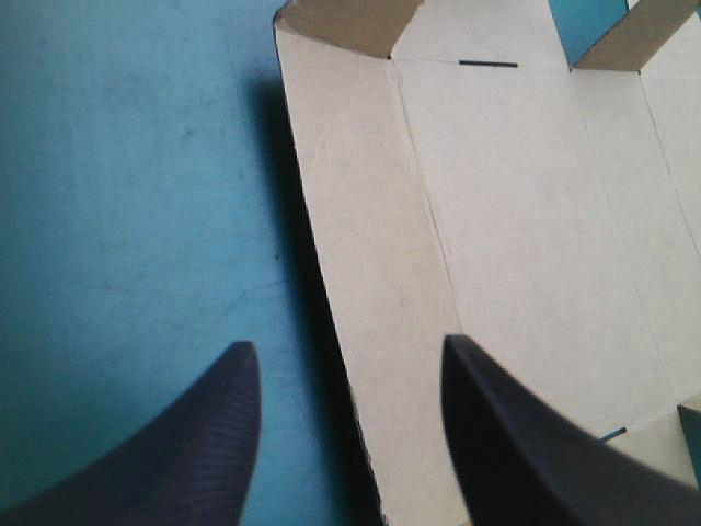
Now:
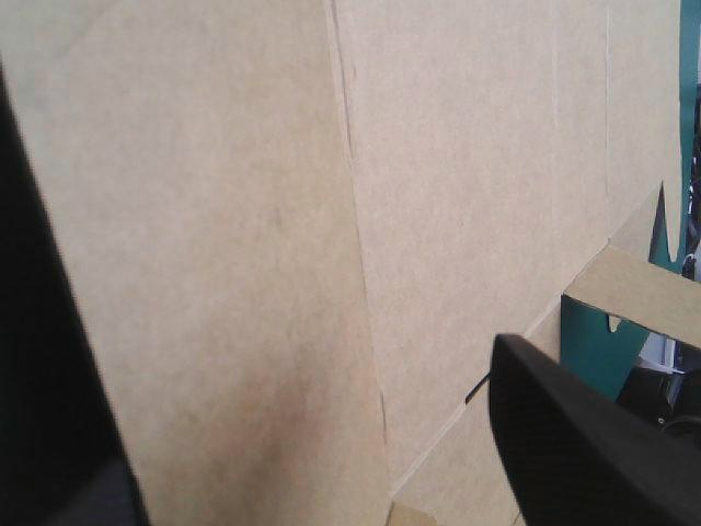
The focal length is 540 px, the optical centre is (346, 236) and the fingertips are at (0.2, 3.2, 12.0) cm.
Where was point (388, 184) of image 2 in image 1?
[478, 303]
